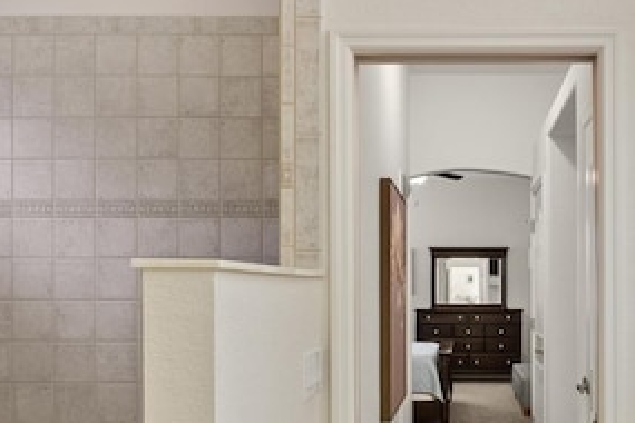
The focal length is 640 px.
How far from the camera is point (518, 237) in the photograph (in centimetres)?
941

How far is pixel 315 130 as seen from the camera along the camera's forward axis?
2.03 meters

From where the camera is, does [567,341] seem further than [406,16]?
Yes

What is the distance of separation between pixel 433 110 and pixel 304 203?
3.35 metres

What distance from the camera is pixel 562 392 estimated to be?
381 cm

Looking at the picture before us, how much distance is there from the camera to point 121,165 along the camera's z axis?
2.89m

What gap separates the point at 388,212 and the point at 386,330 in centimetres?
64

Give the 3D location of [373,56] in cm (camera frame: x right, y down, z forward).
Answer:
(19, -48, 209)

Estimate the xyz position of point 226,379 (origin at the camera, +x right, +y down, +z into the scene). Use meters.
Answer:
(-0.15, 0.29, 1.12)

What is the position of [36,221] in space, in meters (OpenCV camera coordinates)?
(-1.12, 0.07, 2.93)

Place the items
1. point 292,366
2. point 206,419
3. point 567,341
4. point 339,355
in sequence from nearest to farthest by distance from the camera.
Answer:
point 206,419 < point 292,366 < point 339,355 < point 567,341

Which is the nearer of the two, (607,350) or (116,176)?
(607,350)

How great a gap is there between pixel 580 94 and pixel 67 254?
241 centimetres

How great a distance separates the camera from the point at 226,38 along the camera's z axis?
286 cm

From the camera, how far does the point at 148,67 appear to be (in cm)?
291

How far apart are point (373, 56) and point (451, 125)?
3128 millimetres

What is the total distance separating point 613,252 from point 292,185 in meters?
1.00

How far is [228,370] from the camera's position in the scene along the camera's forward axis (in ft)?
3.71

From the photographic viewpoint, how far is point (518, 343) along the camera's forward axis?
893 cm

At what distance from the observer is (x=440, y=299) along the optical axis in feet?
30.6

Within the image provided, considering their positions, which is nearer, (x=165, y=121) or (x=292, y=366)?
(x=292, y=366)

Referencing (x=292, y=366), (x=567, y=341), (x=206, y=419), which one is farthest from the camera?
(x=567, y=341)

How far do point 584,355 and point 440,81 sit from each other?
269 cm
